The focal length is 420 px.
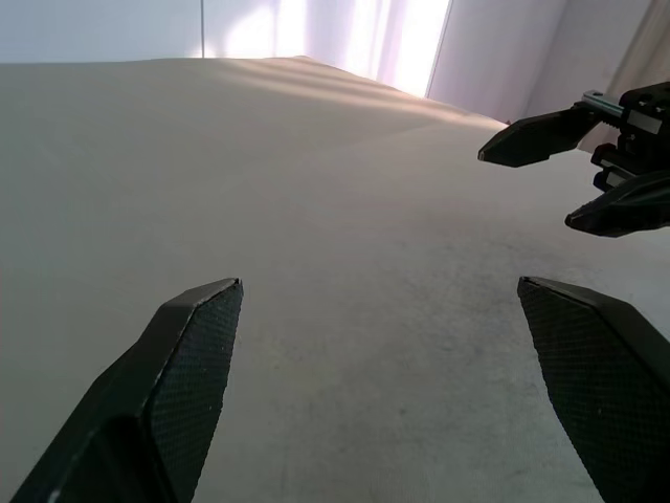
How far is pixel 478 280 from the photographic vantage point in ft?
0.859

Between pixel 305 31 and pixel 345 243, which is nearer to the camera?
pixel 345 243

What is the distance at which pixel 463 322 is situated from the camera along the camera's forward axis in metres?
0.223

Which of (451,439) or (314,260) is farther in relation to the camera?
(314,260)

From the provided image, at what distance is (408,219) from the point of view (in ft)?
1.037

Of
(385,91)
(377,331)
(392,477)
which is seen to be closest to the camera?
(392,477)

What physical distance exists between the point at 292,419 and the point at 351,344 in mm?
50

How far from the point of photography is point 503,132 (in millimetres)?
239

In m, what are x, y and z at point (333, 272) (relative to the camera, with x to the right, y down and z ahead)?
(-0.002, 0.012, 0.243)

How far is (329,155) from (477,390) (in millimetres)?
275

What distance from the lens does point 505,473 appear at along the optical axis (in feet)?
0.511

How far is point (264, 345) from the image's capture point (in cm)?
18.9

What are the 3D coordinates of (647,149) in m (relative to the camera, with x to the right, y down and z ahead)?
(0.162, -0.054, 0.213)

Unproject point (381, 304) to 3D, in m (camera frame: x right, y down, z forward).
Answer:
(0.024, 0.028, 0.225)

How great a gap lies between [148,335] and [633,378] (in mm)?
79

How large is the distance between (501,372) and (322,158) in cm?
25.9

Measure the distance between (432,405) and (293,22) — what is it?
2.705 ft

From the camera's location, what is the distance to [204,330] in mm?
78

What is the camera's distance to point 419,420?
16.8 centimetres

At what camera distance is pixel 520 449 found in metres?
0.166

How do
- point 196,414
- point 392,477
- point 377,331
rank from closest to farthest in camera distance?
point 196,414 → point 392,477 → point 377,331

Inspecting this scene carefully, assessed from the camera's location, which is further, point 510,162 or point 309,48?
point 309,48

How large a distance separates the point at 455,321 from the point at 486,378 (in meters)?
0.037
